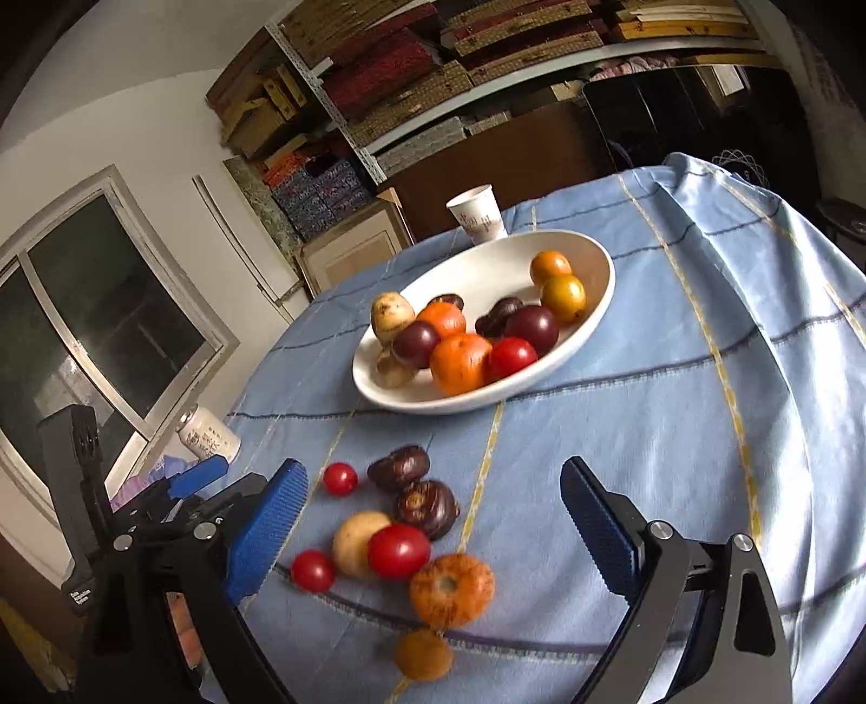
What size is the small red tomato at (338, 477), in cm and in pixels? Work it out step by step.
True size ≈ 2.7 cm
Edges: (328, 465), (351, 493)
Size in the image = √((351 − 328)² + (493 − 465)²) = 36 px
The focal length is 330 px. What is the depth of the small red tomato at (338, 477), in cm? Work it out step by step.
Distance from the camera = focal length × true size / size in the image = 330 × 2.7 / 36 = 24.8 cm
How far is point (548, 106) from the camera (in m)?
0.855
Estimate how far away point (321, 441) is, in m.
0.316
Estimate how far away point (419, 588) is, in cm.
13.2
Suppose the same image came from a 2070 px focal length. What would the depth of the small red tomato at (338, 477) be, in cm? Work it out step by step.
Distance from the camera = focal length × true size / size in the image = 2070 × 2.7 / 36 = 155.2 cm
